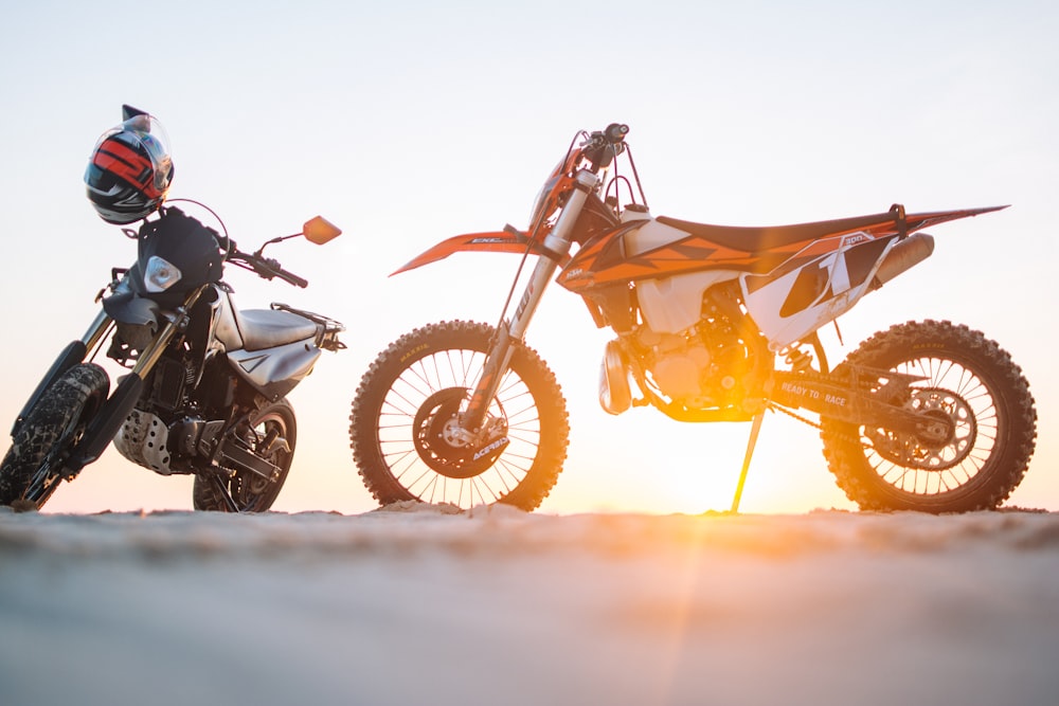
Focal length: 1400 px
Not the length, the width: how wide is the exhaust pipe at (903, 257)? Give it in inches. 3.2 in
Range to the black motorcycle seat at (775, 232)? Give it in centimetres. 429.9 cm
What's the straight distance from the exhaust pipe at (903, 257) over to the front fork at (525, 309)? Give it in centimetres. 120.1 cm
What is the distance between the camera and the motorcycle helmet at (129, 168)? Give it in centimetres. 421.9 cm
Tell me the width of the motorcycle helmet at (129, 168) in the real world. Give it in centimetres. 25.6 cm
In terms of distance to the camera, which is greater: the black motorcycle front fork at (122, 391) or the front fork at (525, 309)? the front fork
